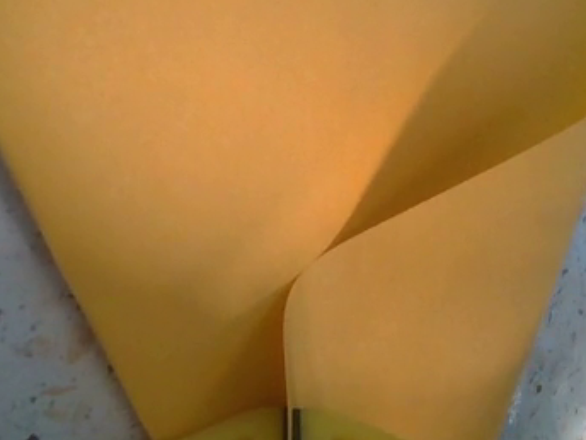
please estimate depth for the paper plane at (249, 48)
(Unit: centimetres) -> 7.9 centimetres
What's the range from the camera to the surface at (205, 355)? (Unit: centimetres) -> 8.3 centimetres
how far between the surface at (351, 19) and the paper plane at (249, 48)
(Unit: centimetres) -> 1.7 centimetres
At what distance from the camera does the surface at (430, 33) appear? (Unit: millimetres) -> 99 millimetres
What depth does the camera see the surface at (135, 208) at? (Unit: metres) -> 0.074 metres
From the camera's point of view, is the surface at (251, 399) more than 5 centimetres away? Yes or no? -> Yes
